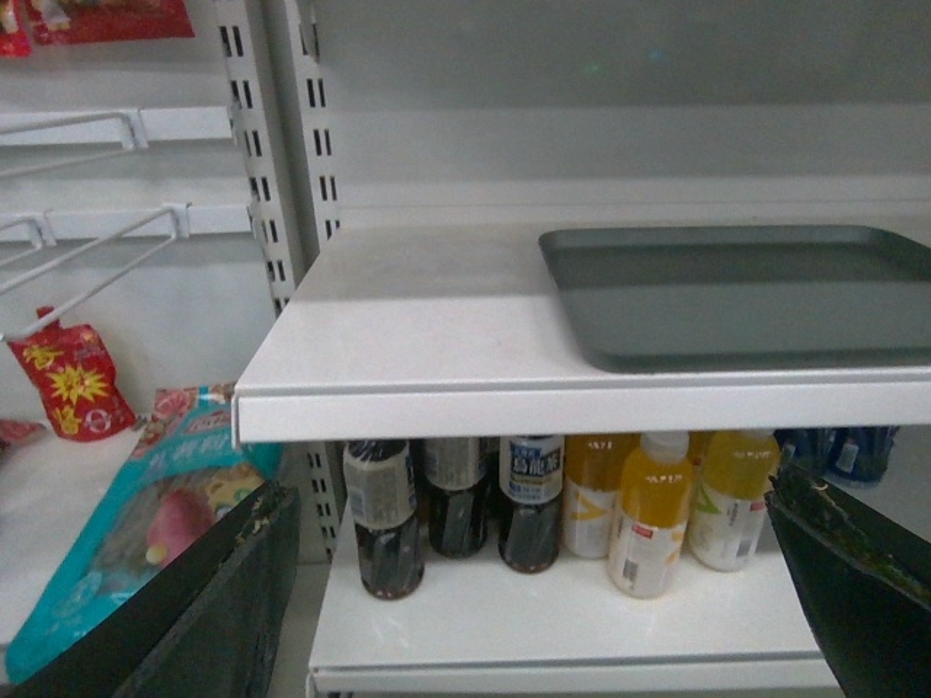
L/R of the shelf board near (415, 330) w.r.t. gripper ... left
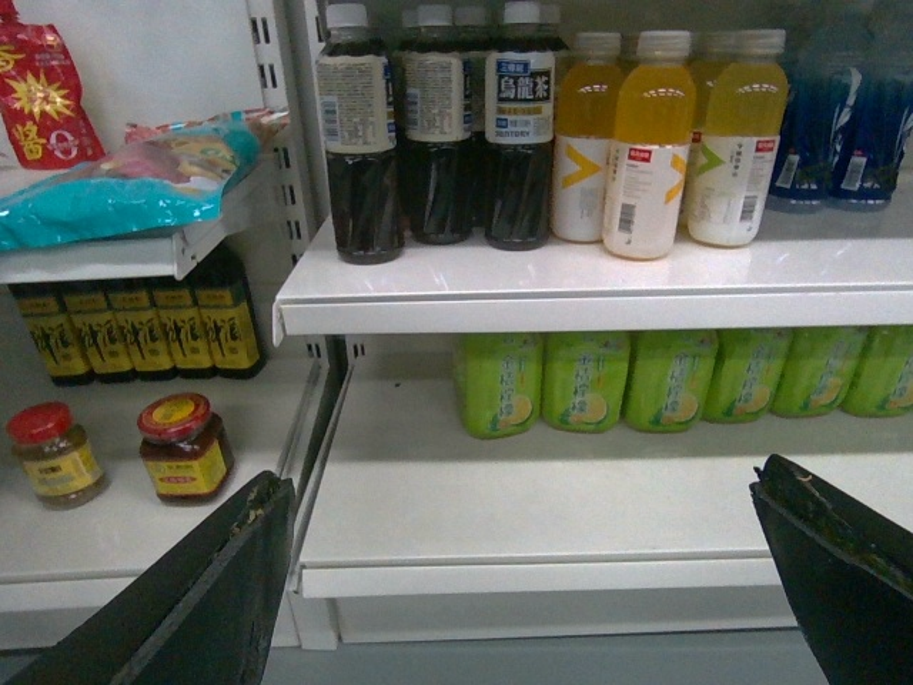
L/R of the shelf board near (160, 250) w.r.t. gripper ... left
